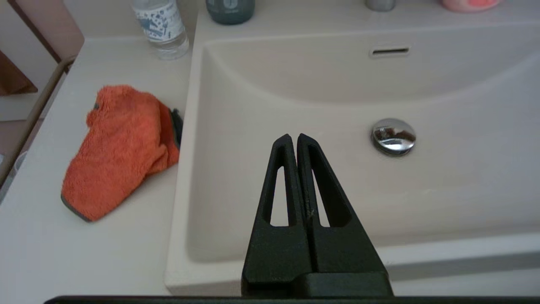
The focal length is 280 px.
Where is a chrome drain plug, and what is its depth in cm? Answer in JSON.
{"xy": [393, 135], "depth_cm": 43.9}
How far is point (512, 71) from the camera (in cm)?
45.8
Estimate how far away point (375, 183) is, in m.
0.395
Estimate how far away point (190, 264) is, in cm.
23.4
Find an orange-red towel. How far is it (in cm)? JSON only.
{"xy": [120, 147], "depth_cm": 31.0}
